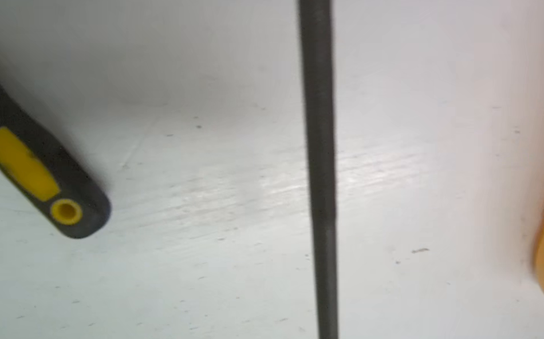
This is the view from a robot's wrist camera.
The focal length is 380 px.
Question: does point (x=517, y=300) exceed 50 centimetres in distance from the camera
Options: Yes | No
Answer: No

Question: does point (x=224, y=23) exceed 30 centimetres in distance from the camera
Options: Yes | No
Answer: No

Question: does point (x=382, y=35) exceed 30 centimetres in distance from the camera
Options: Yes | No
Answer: No

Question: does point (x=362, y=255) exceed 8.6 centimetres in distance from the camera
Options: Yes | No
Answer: Yes

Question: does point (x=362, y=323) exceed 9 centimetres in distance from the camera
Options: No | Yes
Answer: Yes

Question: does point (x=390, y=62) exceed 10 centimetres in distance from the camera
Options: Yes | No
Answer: Yes

